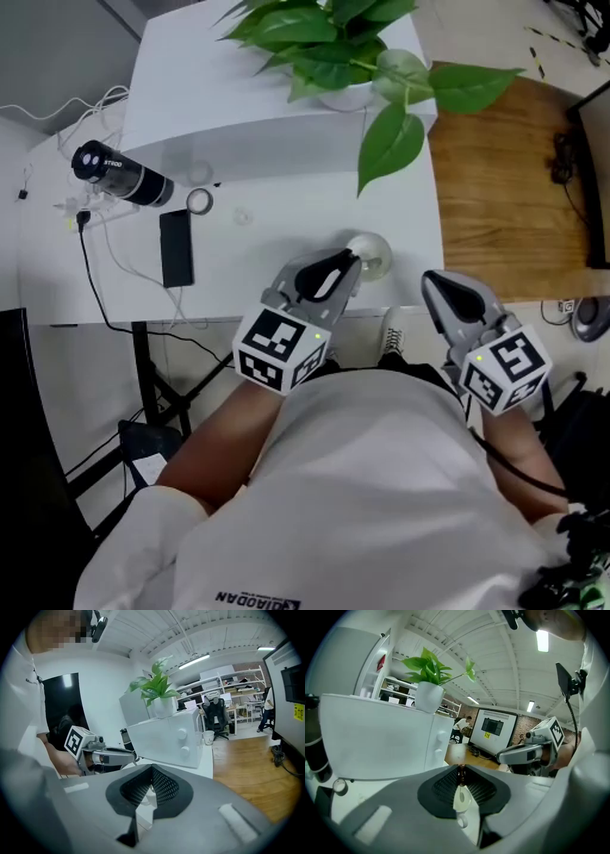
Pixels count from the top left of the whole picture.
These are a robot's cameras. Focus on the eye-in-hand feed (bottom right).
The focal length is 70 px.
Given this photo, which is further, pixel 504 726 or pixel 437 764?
pixel 504 726

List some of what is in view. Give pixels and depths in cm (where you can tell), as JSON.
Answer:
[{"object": "white container", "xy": [461, 798]}, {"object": "thin brown spoon handle", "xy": [460, 774], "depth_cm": 10.7}]

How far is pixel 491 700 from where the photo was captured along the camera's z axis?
3.847 metres

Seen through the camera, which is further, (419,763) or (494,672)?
(494,672)

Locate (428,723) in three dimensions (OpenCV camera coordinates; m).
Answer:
(-0.098, -0.025, 0.221)

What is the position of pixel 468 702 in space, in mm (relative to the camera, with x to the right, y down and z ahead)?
(664, -1945, 4544)

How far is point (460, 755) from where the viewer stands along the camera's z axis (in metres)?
0.597

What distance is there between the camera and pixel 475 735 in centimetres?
79.9

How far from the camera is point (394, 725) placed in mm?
154

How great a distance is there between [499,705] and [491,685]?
7.301 feet

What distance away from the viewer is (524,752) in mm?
120

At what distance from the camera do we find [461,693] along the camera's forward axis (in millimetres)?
3978

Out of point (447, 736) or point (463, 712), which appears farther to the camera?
point (463, 712)

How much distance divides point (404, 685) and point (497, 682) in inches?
144.73

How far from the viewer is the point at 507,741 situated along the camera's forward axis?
561mm

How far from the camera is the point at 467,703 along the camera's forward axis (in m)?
4.543

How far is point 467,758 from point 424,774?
0.561 metres

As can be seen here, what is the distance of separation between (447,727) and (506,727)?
22.00 inches
